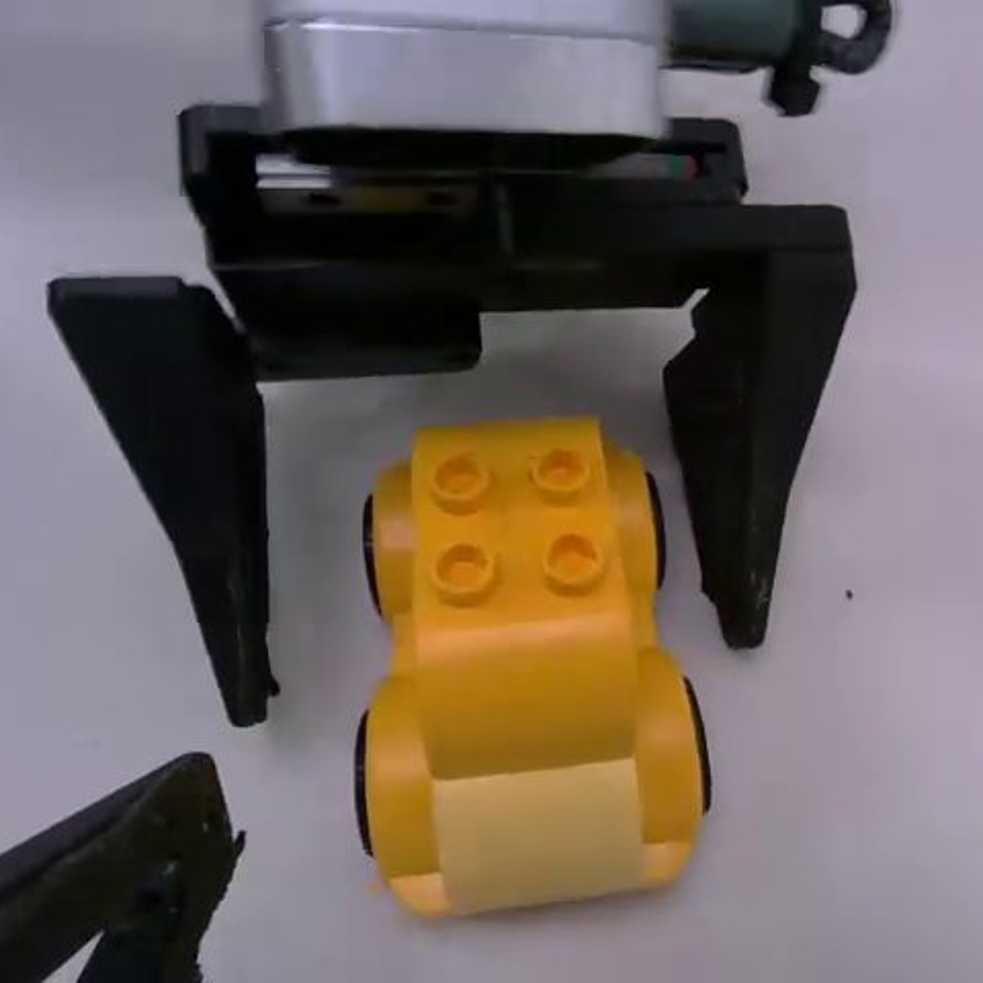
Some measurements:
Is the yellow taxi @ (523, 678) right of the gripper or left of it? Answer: left
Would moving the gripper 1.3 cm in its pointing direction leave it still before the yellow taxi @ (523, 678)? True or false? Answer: true
